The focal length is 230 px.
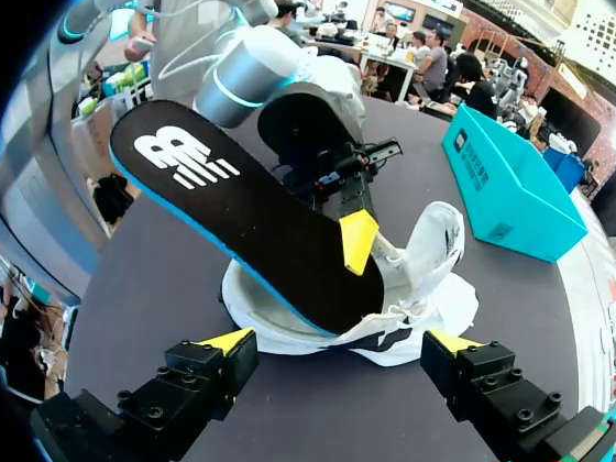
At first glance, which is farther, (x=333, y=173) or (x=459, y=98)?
(x=459, y=98)

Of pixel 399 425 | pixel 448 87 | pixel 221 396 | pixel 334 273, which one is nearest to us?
pixel 221 396

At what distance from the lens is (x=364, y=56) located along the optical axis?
6.111ft

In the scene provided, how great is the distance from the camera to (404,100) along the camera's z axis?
2.139 meters

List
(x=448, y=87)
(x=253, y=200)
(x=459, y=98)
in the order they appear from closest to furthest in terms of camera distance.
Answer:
(x=253, y=200) < (x=448, y=87) < (x=459, y=98)

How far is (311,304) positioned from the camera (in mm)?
117

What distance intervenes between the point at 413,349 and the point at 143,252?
0.388 m

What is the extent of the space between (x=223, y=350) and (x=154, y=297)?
253 mm

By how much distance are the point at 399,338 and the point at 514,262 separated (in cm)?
34.7

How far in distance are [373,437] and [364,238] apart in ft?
0.722

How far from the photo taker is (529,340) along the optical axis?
22.1 cm

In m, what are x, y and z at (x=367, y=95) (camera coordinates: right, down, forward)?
(0.658, -1.658, 2.388)

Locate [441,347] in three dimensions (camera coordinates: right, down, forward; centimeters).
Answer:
(5.6, 4.9, 7.7)

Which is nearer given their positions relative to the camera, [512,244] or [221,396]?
[221,396]

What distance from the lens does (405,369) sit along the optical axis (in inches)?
8.59

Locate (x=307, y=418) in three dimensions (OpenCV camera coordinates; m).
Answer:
(-0.008, 0.194, 0.184)

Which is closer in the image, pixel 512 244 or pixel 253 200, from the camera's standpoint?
pixel 253 200

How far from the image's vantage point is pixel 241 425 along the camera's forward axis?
174 millimetres

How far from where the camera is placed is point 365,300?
0.161m

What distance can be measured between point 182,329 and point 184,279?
0.067 metres

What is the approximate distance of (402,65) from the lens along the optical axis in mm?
1821

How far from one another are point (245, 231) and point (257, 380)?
7.58 inches

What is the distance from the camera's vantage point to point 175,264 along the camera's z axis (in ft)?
0.940
